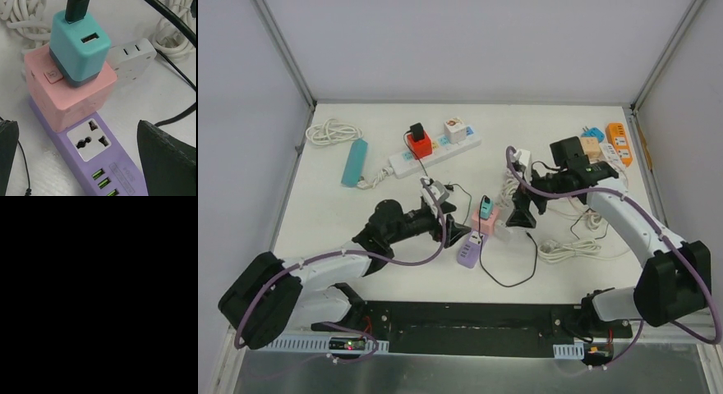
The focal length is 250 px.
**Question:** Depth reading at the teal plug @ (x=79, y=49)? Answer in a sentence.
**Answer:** The teal plug @ (x=79, y=49) sits about 0.153 m away.

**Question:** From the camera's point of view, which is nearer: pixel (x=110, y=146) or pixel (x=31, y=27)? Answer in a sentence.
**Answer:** The nearer one is pixel (x=110, y=146).

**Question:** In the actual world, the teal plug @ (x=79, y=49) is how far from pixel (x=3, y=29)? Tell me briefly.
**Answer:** approx 0.201 m

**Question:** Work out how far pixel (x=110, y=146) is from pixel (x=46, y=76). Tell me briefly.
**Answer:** Around 0.097 m, point to point.

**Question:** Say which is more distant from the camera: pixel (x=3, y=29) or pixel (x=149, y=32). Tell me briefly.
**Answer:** pixel (x=149, y=32)

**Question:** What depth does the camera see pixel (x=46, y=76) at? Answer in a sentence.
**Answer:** It's about 0.189 m away.

